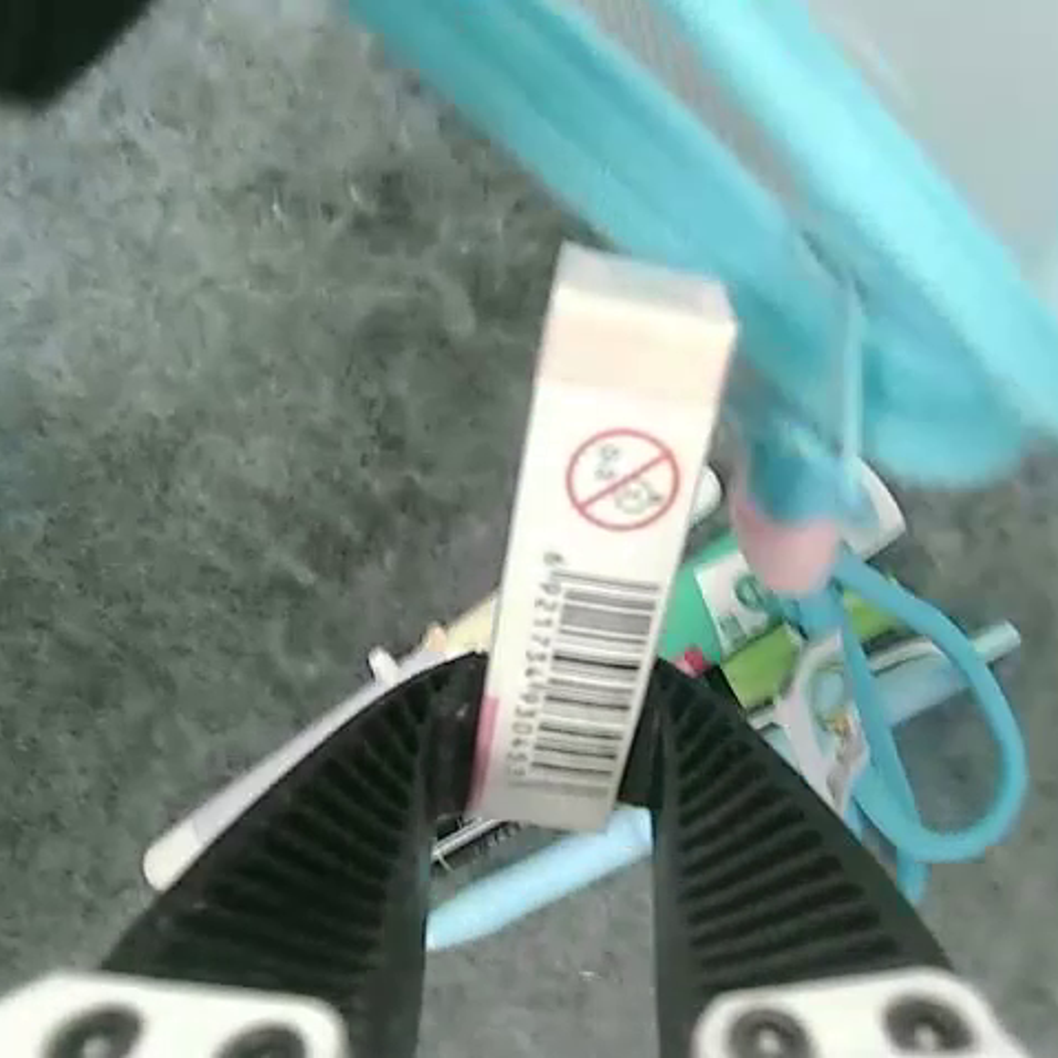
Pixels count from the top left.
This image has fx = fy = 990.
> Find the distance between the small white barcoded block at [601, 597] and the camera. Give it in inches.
About 4.2 in from the camera.
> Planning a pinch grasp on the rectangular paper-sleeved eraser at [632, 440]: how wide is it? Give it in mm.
Somewhere near 18 mm.
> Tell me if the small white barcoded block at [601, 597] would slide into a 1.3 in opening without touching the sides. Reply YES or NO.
YES.
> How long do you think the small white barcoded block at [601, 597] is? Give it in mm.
67 mm, roughly.
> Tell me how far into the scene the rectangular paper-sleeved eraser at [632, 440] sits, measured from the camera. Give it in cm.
Depth: 9.8 cm.
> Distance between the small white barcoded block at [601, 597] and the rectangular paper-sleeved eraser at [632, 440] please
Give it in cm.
The distance is about 1.9 cm.
